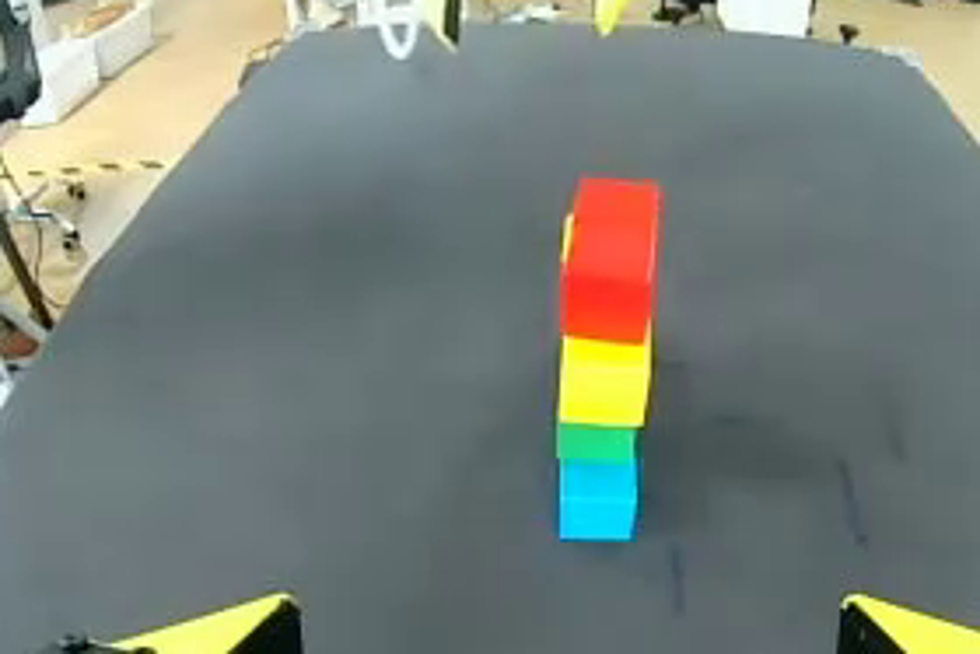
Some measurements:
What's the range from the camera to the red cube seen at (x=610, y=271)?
The camera is 9.5 in from the red cube seen at (x=610, y=271).
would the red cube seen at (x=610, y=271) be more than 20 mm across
Yes
